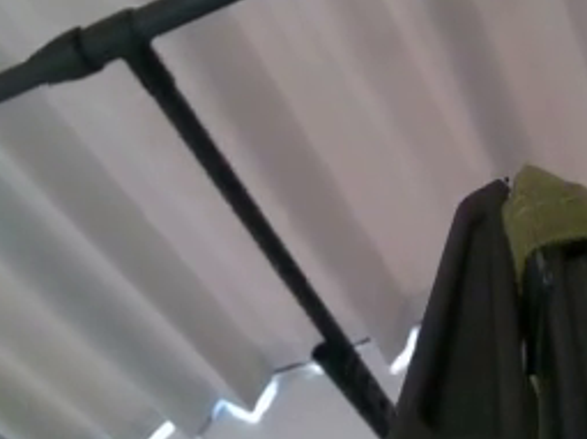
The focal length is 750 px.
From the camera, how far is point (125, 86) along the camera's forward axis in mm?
1391

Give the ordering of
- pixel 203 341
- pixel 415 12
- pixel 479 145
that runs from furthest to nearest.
pixel 203 341 → pixel 479 145 → pixel 415 12

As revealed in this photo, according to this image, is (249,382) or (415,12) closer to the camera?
(415,12)

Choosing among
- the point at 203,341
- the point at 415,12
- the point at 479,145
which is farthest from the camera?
the point at 203,341

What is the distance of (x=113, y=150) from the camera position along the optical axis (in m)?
1.52

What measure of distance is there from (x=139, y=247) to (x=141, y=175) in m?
0.18

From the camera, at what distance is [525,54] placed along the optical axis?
1321 mm

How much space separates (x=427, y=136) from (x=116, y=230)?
0.66 metres

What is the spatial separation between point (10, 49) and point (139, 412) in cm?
92.8

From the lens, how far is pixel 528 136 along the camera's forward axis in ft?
4.71

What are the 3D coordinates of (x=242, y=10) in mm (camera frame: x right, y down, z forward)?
(-76, -355, 1308)

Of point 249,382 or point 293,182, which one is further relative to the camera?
point 249,382

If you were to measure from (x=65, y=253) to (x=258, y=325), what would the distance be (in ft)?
1.49

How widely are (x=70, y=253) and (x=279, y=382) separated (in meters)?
0.59

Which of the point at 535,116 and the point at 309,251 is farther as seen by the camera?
the point at 309,251

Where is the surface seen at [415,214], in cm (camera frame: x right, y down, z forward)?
(26.5, -1.0, 157.0)

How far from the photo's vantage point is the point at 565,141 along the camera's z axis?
1432mm

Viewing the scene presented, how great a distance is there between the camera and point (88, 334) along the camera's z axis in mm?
1738

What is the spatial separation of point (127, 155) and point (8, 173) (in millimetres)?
209

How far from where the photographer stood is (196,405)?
6.221 feet

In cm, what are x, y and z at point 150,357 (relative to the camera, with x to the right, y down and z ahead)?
(-30.8, 31.6, 180.6)

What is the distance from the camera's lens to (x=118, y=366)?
1.79 m

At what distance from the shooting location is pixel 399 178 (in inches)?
59.49
